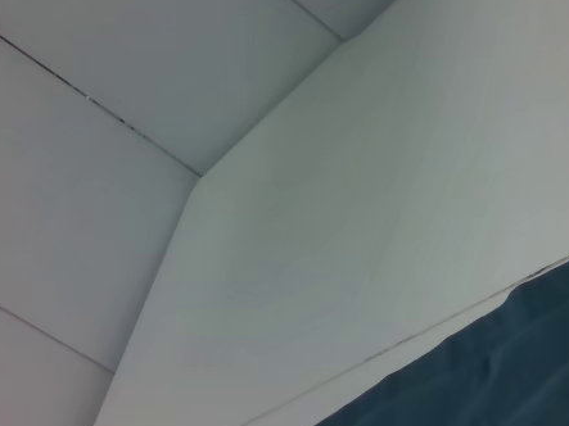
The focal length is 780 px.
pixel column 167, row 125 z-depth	1313 mm
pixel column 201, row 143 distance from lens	1334 mm
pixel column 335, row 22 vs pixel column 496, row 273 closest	pixel column 496, row 273
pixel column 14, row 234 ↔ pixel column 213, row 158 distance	373 mm
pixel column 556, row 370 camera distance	400 mm
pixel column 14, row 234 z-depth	1127 mm
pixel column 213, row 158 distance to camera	1353 mm
